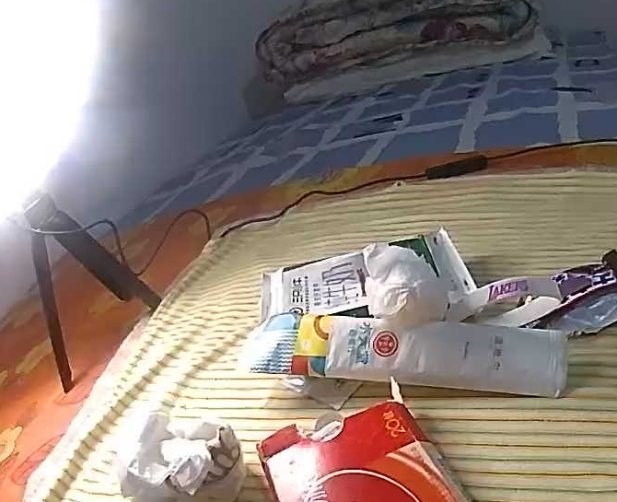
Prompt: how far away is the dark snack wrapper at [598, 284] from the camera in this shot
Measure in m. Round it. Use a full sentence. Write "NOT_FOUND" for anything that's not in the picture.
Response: The dark snack wrapper at [598, 284] is at a depth of 0.32 metres.

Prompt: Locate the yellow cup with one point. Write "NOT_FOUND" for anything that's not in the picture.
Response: NOT_FOUND

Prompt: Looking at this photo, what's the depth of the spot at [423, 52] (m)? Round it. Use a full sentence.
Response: From where the picture was taken, the spot at [423, 52] is about 1.37 metres away.

